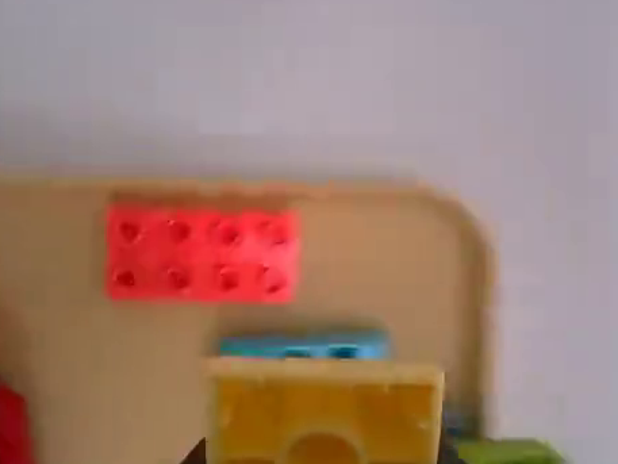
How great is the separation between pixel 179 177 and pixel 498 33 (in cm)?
13.3

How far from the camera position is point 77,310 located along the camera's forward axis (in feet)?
0.59

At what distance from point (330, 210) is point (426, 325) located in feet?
0.19

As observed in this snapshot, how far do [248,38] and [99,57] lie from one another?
0.166ft

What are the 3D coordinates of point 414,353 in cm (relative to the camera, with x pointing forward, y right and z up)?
(20.3, 4.1, -4.8)

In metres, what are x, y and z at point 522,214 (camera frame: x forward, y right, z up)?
(0.212, 0.086, 0.007)

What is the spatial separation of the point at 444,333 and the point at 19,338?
154 mm

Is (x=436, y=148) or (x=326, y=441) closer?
(x=326, y=441)

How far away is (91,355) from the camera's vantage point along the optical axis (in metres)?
0.18

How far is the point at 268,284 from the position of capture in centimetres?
18.5

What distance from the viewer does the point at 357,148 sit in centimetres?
19.9

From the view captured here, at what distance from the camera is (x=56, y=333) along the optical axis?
179 millimetres

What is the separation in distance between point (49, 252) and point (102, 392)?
0.05 m

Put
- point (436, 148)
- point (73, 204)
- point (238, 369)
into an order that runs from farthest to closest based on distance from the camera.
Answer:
point (436, 148) → point (73, 204) → point (238, 369)

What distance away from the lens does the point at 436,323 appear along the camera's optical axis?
0.670 feet

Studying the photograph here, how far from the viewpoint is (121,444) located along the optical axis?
0.606ft

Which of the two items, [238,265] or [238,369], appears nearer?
[238,369]

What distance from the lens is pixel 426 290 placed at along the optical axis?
0.20 metres

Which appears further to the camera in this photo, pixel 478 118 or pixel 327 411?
pixel 478 118

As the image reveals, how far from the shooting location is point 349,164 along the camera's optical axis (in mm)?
197

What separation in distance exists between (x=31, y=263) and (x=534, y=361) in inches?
7.74

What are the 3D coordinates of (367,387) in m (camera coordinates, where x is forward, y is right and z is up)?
(0.068, 0.008, -0.020)

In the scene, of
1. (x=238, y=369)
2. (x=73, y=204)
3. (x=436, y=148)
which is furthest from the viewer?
(x=436, y=148)
